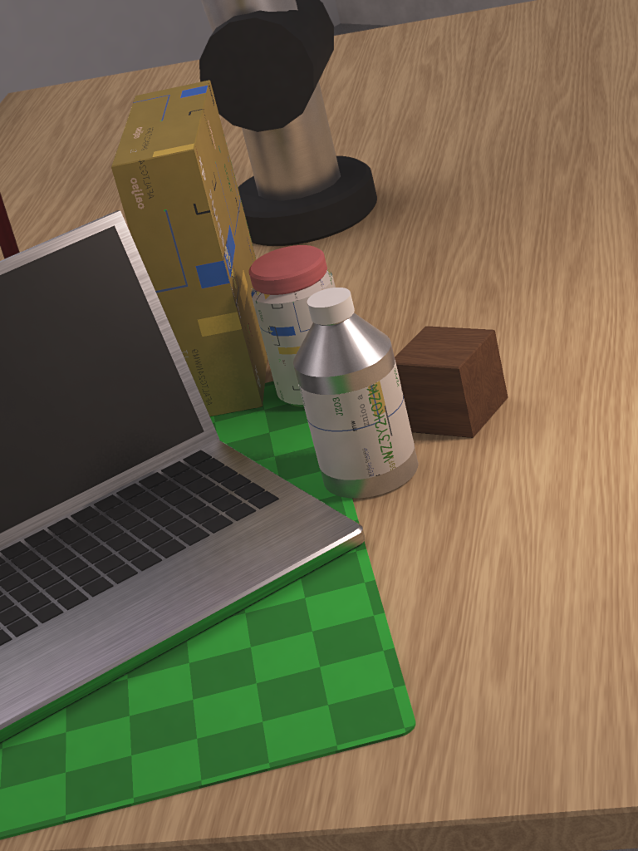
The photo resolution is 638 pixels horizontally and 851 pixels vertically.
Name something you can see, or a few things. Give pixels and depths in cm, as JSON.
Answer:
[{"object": "box", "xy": [194, 239], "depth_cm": 136.0}]

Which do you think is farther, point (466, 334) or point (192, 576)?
point (466, 334)

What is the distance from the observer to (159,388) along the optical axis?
1.350 metres

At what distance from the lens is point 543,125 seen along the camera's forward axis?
183.8 centimetres

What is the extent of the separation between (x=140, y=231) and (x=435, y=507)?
312 millimetres

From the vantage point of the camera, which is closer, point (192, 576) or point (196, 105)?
point (192, 576)

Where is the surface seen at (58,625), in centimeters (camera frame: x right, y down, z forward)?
(-16.9, 13.0, 118.9)

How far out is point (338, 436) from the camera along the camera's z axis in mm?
1250

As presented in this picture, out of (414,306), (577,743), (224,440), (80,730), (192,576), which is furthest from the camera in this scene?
(414,306)

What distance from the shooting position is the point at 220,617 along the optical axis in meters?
1.169

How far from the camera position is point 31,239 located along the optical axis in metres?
1.876

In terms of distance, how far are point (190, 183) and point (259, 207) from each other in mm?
378

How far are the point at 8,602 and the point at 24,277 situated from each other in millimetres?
238

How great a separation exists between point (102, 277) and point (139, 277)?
0.028 metres

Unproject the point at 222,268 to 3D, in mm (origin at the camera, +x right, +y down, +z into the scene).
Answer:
(-72, -118, 1370)

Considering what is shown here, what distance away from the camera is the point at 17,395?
130.4cm

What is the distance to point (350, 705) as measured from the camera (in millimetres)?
1066

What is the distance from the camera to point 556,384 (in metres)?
1.357
